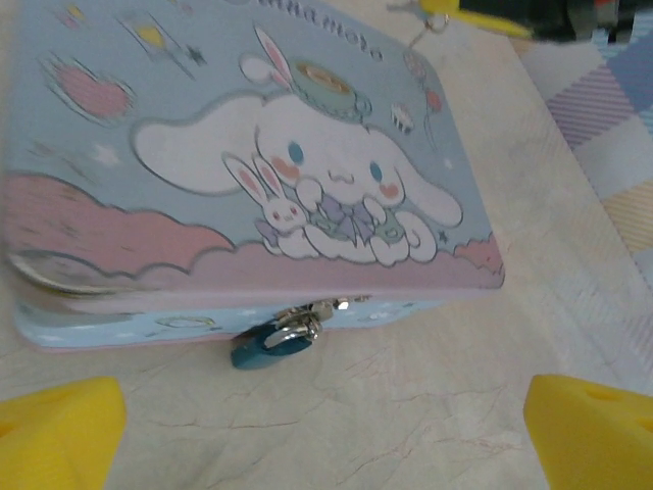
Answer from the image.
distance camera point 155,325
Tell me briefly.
Roughly 11.9 centimeters.
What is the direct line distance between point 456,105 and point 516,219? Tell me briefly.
That's roughly 12.6 centimeters.
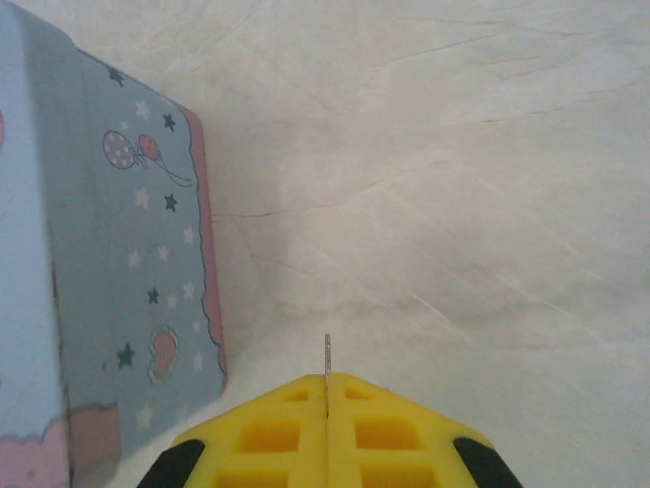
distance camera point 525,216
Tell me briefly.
Roughly 13.0 centimeters.
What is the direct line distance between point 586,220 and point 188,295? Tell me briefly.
That's roughly 13.4 centimeters.
